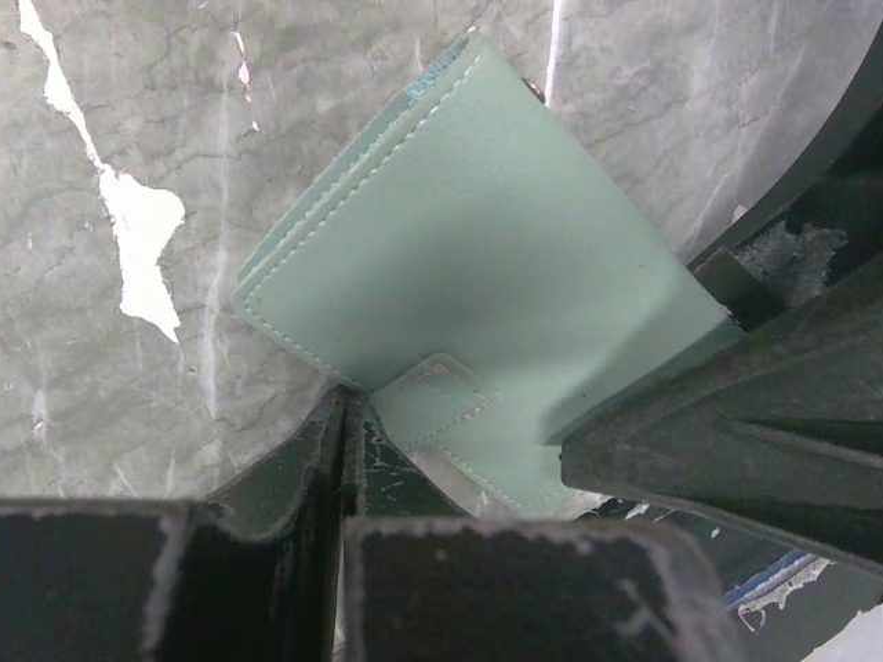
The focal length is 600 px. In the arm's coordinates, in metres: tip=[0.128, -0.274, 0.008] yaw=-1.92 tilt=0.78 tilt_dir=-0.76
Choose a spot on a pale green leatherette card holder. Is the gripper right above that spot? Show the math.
Pale green leatherette card holder: pixel (465, 276)
Where the gripper would land: (343, 400)
Error right in the image ~ 0.015 m
Error up in the image ~ 0.034 m
Image right, in the arm's axes = (cos(yaw), sin(yaw)) = (cos(-1.92), sin(-1.92)) = (-0.342, -0.940)
Image up, in the arm's axes = (-sin(yaw), cos(yaw)) = (0.940, -0.342)
Move = error right * image right + error up * image up = 0.015 * (-0.342, -0.940) + 0.034 * (0.940, -0.342) = (0.027, -0.026) m
New position = tip + move = (0.128, -0.274) + (0.027, -0.026) = (0.155, -0.300) m
Distance to move = sqrt(0.027**2 + (-0.026)**2) = 0.037 m
Lined up (within 0.02 m)? 0.037 >= 0.02, so no
